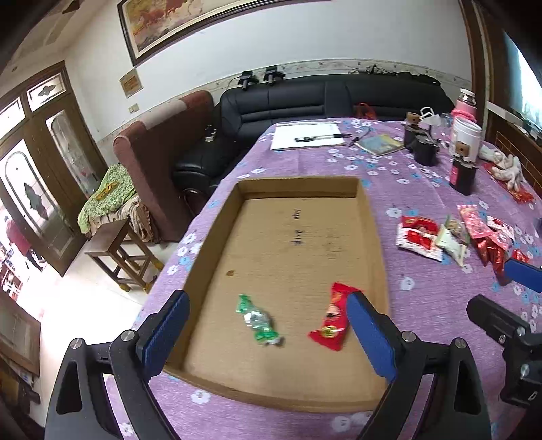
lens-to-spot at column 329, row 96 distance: 44.9 inches
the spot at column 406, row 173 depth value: 13.2 inches
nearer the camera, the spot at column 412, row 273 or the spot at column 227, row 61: the spot at column 412, row 273
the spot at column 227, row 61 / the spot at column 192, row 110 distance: 21.9 inches
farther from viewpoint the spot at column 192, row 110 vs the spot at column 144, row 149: the spot at column 192, row 110
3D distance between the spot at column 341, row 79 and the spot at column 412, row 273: 58.2 inches
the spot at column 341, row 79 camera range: 43.0 inches
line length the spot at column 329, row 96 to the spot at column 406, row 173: 45.1 inches
